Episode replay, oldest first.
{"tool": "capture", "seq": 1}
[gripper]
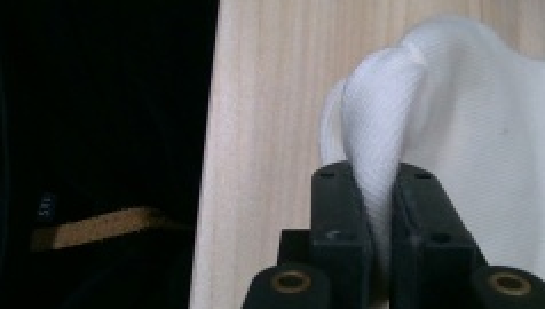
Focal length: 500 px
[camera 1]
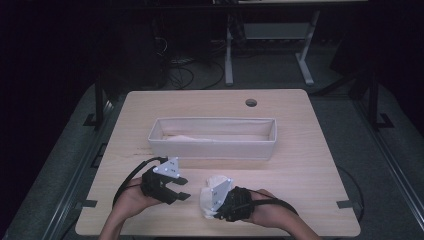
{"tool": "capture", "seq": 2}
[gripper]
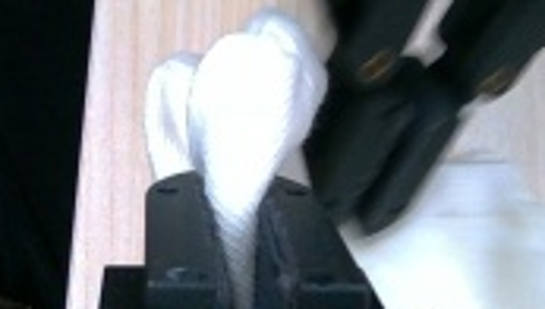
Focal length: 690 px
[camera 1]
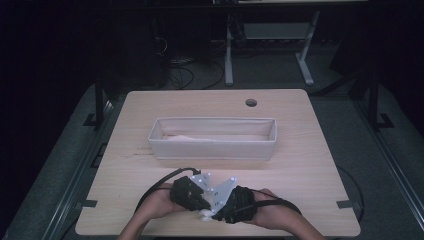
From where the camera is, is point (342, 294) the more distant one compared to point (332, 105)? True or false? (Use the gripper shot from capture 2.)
false
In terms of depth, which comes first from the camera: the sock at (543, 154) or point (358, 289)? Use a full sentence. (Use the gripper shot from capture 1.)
Measured from the camera, the closer of the sock at (543, 154) and point (358, 289) is point (358, 289).
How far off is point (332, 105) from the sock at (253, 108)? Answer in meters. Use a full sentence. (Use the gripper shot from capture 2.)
distance from the sock at (253, 108) to point (332, 105) is roughly 0.073 meters
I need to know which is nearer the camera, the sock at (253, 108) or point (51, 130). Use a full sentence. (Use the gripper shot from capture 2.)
Between the sock at (253, 108) and point (51, 130), the lens is nearest to the sock at (253, 108).
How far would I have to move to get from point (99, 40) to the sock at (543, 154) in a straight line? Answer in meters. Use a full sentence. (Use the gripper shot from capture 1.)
The sock at (543, 154) lies at a distance from point (99, 40) of about 0.220 meters.
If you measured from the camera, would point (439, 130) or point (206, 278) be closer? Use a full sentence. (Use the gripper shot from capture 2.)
Out of point (439, 130) and point (206, 278), closest to the camera is point (206, 278).
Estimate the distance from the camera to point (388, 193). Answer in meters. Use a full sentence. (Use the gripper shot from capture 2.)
Relative to the camera, point (388, 193) sits at a depth of 0.165 meters.
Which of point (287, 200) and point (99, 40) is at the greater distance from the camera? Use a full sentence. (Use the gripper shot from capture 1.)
Of point (287, 200) and point (99, 40), the camera is farther from point (99, 40).
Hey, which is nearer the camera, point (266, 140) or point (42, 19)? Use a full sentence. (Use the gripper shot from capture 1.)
From the camera's viewpoint, the closer of point (266, 140) and point (42, 19) is point (266, 140).
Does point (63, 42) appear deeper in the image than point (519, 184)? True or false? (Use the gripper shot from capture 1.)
true
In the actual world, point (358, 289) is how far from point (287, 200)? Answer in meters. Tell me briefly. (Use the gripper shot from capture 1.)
Straight-line distance, point (358, 289) to point (287, 200): 0.075 meters.
